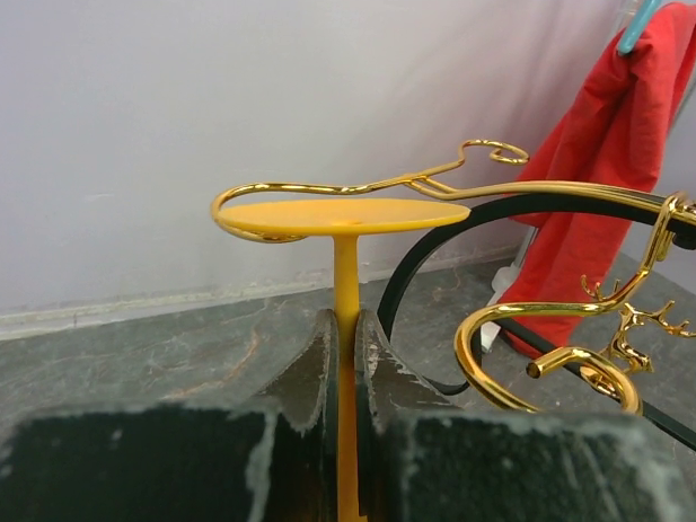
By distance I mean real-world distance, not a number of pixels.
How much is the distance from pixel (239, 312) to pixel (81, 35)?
Roughly 29.9 centimetres.
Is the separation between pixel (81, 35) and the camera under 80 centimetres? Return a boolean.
true
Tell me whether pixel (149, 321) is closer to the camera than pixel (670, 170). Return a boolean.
true
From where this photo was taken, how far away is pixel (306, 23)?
It's roughly 40.4 centimetres from the lens.
